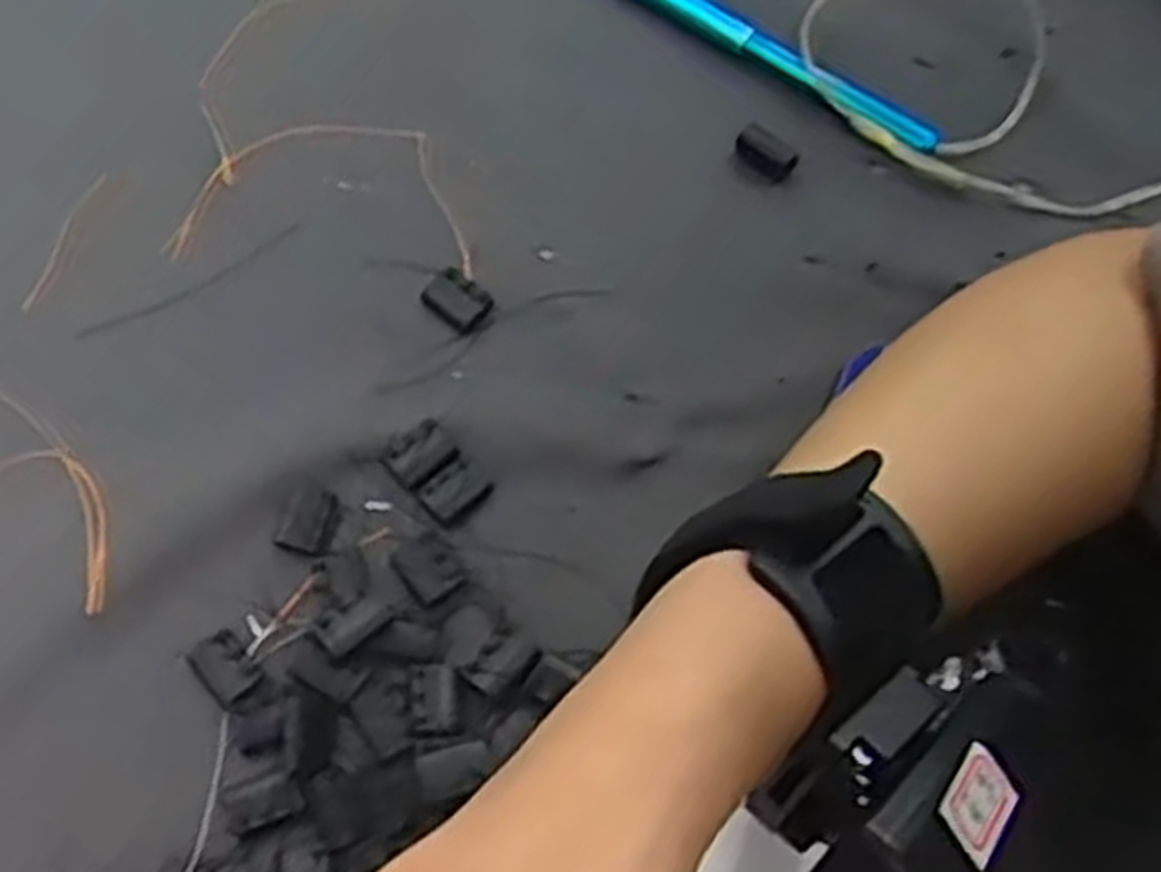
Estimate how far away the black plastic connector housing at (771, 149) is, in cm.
43.9
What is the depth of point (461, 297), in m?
0.42
